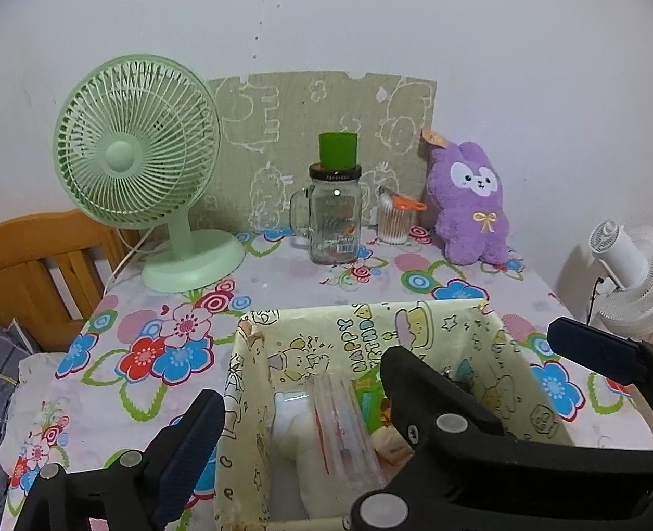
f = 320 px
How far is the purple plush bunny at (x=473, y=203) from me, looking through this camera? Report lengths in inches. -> 18.1 in
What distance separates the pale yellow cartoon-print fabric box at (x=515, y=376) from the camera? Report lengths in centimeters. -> 18.2 cm
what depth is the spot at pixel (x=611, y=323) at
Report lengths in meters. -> 0.519 m
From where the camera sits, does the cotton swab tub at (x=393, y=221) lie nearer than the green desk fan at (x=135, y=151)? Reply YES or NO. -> NO
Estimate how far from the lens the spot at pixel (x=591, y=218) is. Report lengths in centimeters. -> 61.5 cm
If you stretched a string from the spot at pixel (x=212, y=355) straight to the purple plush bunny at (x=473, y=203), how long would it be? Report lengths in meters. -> 0.428 m
